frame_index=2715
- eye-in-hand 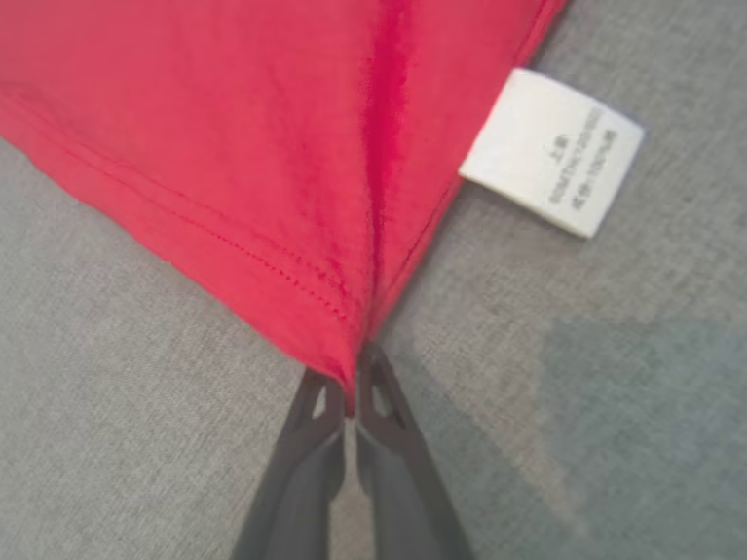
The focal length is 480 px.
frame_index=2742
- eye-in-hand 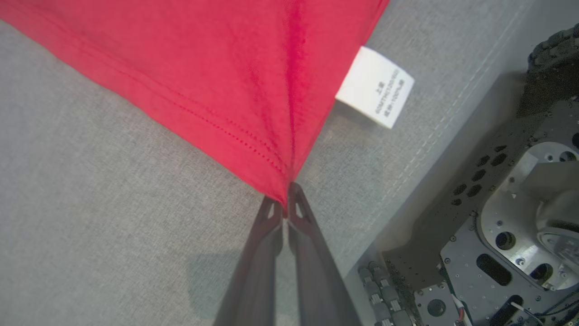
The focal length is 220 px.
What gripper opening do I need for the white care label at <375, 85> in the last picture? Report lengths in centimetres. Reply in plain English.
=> For the white care label at <375, 85> in the last picture, the width is 2.9 cm.
